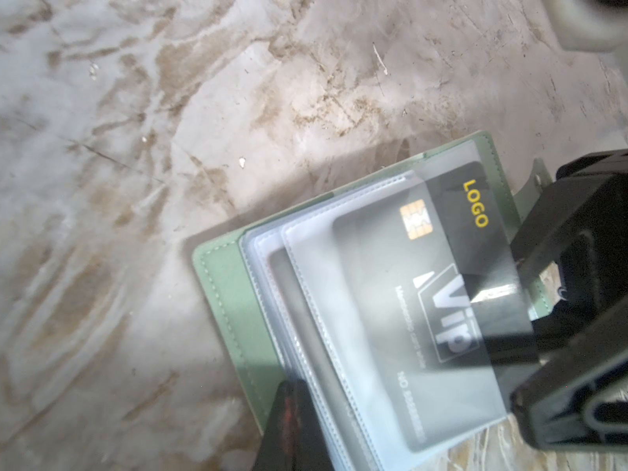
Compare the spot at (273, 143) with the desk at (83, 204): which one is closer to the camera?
the desk at (83, 204)
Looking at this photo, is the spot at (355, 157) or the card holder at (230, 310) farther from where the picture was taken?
the spot at (355, 157)
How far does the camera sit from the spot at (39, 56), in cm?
8.5 cm
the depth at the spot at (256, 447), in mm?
89 mm
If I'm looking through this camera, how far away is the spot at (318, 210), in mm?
93 mm
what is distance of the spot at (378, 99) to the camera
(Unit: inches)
6.2 in
